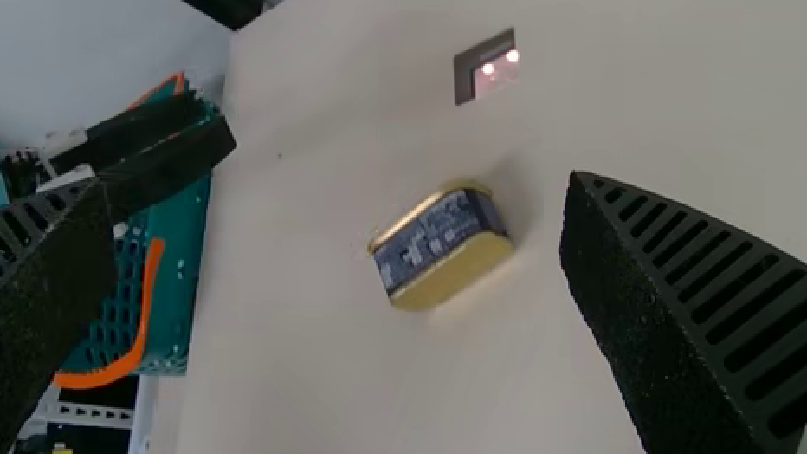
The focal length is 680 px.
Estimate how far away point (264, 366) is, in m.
0.649
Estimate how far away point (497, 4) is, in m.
0.578
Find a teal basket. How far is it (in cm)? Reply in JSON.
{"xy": [175, 220], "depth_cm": 76.7}
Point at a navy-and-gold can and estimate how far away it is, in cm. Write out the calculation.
Location: (449, 239)
Opposite edges: (385, 285), (494, 208)
Apparent size = √((494 - 385)² + (285 - 208)²) = 133 px
Physical size ≈ 9.7 cm
Depth = focal length · physical size / apparent size = 680 · 9.7 / 133 = 49.6 cm
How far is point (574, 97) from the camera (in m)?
0.496
